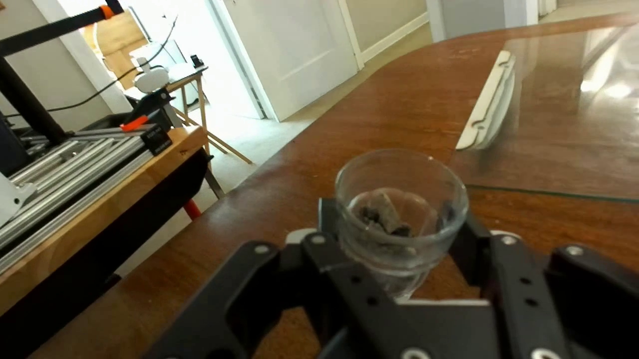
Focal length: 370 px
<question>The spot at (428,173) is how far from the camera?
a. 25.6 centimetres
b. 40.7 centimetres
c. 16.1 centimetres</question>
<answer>c.</answer>
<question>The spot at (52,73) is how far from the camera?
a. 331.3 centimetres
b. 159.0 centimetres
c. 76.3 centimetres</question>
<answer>b.</answer>
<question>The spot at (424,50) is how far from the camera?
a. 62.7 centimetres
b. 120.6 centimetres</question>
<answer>a.</answer>
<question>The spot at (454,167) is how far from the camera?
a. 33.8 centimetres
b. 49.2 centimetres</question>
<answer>a.</answer>
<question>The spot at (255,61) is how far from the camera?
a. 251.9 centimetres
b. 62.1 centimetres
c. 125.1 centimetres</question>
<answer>a.</answer>
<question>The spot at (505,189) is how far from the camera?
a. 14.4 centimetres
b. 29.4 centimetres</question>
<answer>b.</answer>
